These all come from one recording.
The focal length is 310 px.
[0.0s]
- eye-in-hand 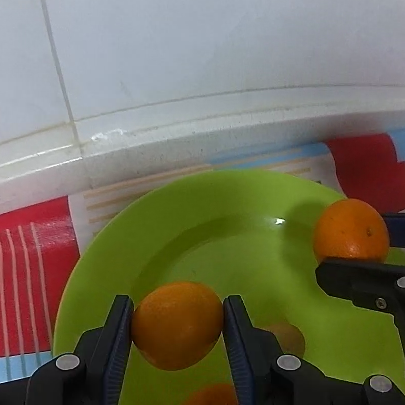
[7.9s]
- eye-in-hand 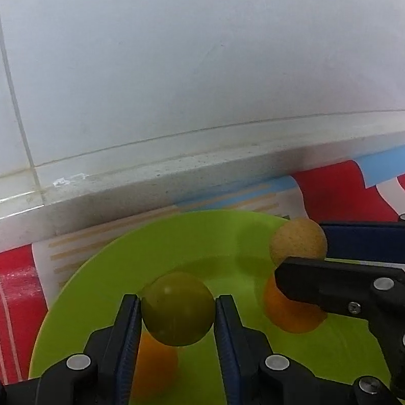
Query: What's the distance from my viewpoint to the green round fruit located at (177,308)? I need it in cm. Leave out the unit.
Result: 11
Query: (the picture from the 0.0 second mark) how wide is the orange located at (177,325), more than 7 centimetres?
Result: no
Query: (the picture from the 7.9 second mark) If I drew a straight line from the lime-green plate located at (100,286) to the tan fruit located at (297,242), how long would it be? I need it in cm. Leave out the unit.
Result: 11
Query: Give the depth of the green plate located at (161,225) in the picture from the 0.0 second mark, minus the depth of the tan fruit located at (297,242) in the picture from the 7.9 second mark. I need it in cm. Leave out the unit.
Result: 6
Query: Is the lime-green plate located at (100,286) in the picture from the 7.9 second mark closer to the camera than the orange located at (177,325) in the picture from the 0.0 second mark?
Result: no
